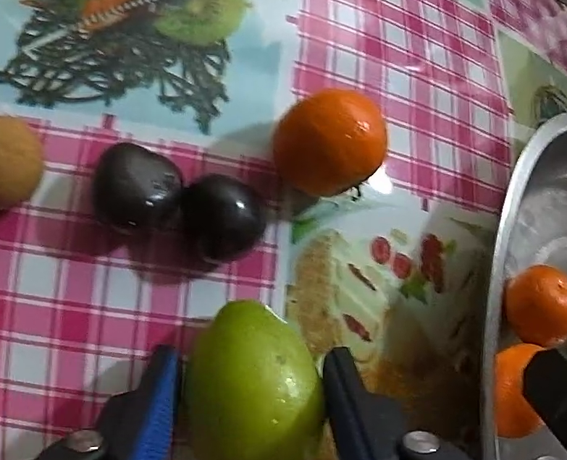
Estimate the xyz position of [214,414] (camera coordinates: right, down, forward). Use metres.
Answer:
(-0.016, 0.043, 0.098)

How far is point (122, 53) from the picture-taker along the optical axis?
137 mm

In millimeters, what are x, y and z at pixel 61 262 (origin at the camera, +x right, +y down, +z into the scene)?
(-65, 9, 120)

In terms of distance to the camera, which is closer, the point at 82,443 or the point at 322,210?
the point at 82,443

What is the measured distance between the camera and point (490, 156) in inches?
7.87

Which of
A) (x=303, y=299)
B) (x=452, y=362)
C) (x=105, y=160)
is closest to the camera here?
(x=105, y=160)

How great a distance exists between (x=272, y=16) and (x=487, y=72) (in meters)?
0.12

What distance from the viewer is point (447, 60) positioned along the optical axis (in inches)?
7.85

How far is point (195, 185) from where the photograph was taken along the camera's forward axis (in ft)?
0.41

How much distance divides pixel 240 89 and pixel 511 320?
0.15 m

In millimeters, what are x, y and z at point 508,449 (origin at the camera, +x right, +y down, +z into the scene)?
(112, 105, 178)

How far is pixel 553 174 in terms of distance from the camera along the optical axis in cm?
21.0

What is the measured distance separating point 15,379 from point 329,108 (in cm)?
12.2

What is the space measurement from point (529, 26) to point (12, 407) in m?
0.34

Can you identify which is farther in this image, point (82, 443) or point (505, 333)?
point (505, 333)

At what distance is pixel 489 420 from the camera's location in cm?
13.3

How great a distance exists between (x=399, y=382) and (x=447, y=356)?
27 millimetres

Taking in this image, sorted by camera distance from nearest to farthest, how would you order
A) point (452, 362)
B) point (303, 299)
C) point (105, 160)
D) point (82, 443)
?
1. point (82, 443)
2. point (105, 160)
3. point (303, 299)
4. point (452, 362)

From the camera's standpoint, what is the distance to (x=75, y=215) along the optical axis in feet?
0.41

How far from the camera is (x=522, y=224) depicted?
20.1 centimetres

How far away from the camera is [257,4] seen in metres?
0.16

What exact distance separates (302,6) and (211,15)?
0.04 metres

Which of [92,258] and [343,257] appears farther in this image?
[343,257]
